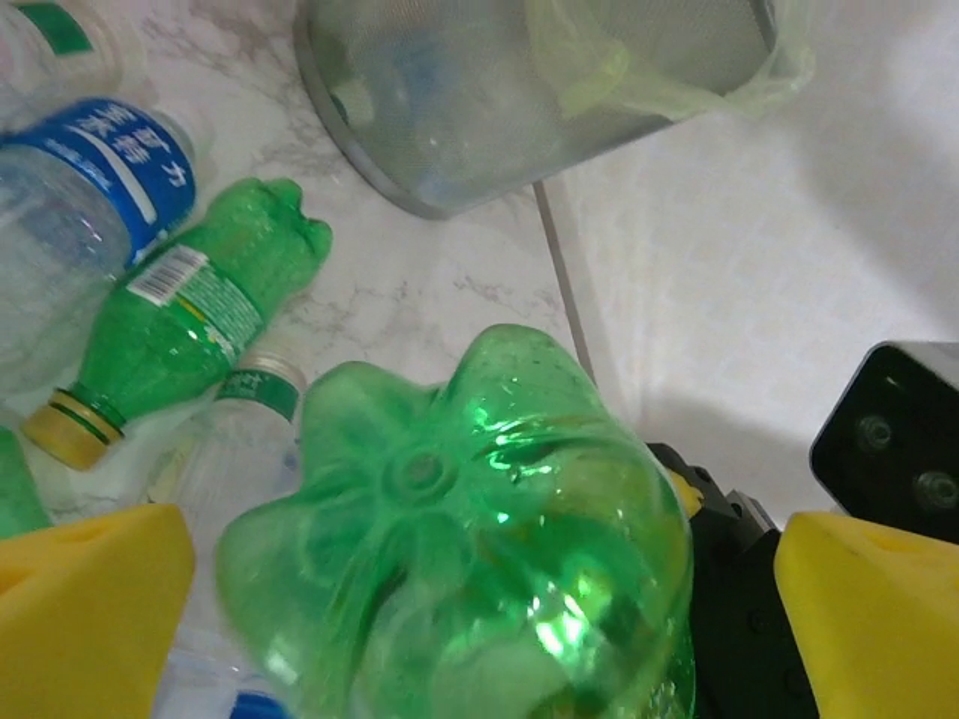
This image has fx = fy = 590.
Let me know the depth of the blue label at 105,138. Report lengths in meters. 0.230 meters
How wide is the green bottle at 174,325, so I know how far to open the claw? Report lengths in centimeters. 5.6 centimeters
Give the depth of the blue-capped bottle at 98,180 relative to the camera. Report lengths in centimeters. 22.3 centimeters
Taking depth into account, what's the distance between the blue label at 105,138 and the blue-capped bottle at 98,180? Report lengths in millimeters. 20 millimeters
